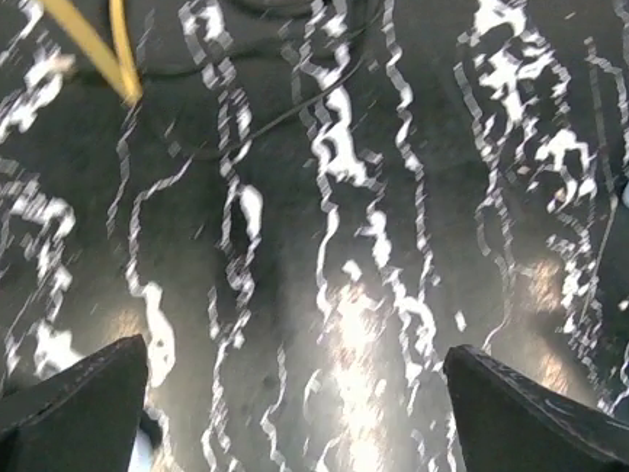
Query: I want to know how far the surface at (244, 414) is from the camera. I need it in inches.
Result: 12.0 in
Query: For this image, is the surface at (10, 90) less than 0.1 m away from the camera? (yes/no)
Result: No
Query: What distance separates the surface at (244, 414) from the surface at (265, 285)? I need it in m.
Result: 0.072 m
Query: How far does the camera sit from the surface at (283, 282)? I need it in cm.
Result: 31.0 cm
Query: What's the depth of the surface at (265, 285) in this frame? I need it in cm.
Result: 30.8 cm
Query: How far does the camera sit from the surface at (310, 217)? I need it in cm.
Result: 31.2 cm
